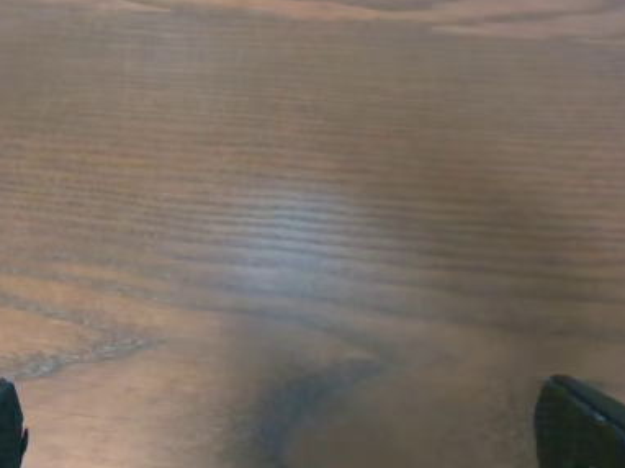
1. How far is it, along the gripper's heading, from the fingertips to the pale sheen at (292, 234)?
12.4 cm
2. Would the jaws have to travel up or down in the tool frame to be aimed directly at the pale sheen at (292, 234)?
down
